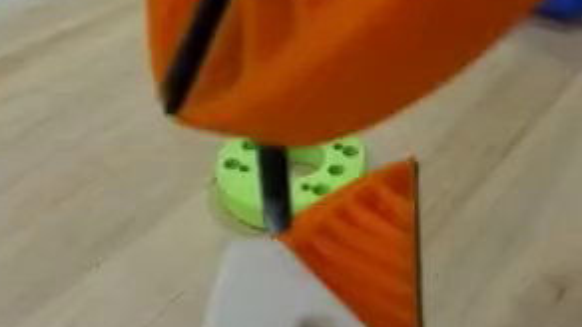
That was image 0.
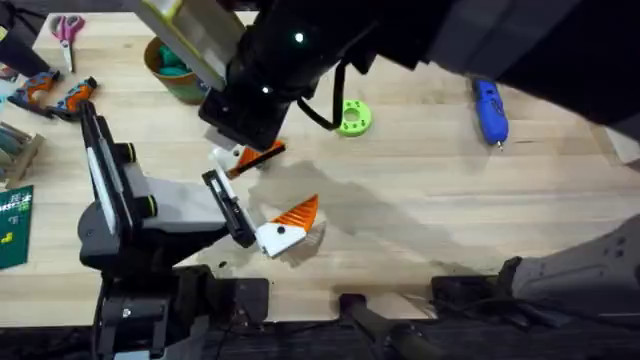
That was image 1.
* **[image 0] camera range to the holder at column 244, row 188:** 418 mm
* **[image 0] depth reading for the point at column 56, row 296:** 393 mm
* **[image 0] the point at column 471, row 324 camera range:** 355 mm
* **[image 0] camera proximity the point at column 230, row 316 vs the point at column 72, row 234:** The point at column 230, row 316
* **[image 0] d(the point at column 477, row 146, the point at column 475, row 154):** 10 mm
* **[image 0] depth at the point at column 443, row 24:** 77 mm
